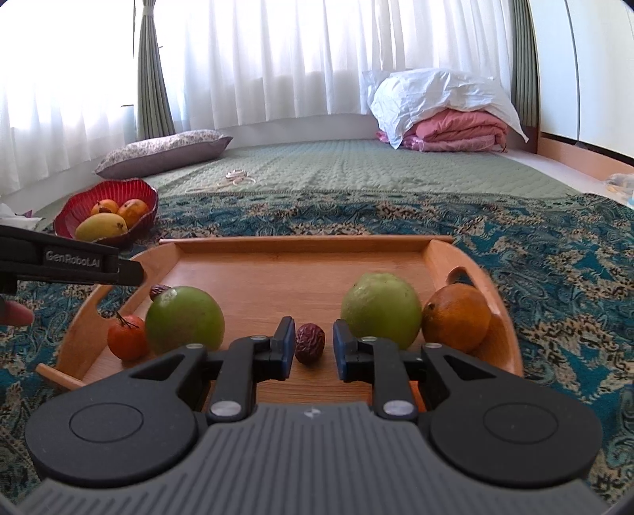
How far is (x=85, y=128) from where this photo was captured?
1032 mm

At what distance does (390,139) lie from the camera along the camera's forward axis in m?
1.218

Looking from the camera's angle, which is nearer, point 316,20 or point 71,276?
point 71,276

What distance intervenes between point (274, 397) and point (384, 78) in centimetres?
158.8

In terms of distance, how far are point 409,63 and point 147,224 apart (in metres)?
1.538

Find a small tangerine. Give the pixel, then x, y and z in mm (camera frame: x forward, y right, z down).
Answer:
[128,341], at (188, -144, 68)

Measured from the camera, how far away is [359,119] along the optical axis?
1504 millimetres

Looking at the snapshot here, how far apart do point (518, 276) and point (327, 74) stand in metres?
1.495

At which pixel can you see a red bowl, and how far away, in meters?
(77, 210), 0.439 meters

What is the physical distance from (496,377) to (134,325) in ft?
0.763

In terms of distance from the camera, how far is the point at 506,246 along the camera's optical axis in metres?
0.314

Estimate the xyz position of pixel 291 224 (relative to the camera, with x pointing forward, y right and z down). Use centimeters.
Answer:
(44.8, -3.5, -4.4)

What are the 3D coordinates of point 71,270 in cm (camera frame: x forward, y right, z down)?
(10.7, -11.7, 0.8)

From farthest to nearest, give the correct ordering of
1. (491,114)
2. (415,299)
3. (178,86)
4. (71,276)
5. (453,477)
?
(178,86)
(491,114)
(415,299)
(71,276)
(453,477)

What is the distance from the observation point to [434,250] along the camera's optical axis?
31.0 centimetres

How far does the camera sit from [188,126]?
1589mm

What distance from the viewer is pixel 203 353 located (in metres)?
0.083

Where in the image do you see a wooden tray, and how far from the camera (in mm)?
(300, 273), 309 mm

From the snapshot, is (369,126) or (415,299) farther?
(369,126)

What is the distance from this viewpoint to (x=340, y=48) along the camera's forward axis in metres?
1.310
